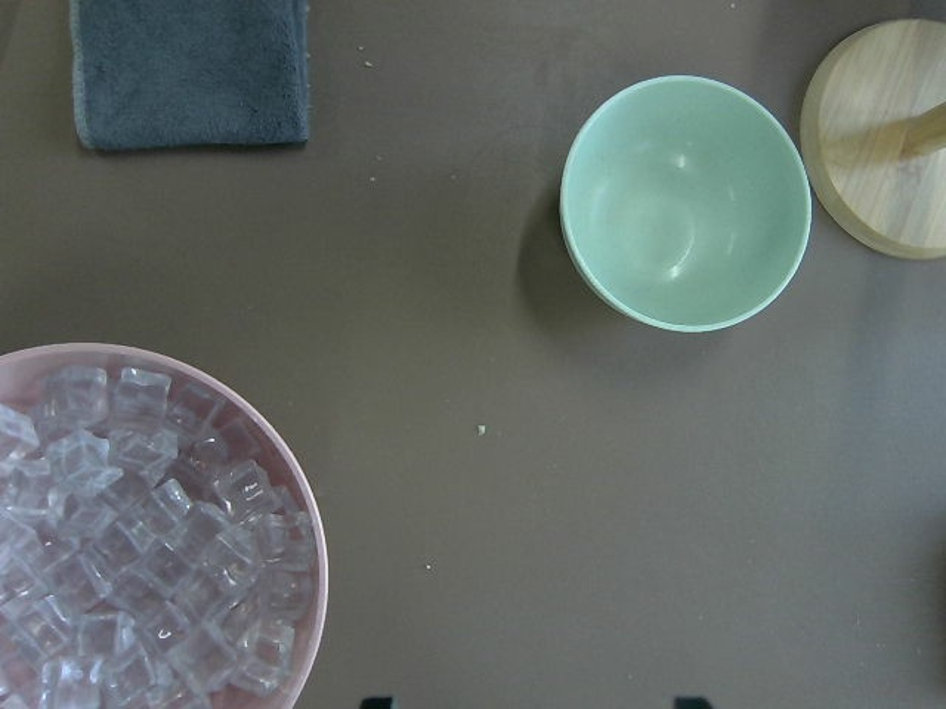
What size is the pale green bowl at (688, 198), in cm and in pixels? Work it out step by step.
Actual span ≈ 13.2 cm
Opposite edges: (685, 77), (685, 330)
Span in the image = 330 - 77 = 253 px
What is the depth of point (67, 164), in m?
0.376
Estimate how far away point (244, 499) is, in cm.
32.4
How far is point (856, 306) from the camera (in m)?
0.422
